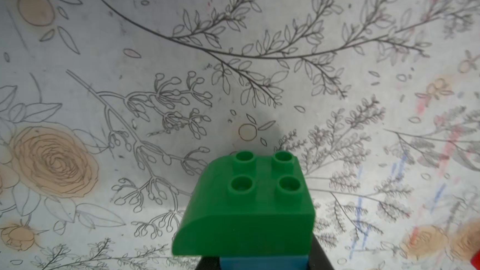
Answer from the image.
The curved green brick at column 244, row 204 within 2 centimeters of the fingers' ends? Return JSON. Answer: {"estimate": false}
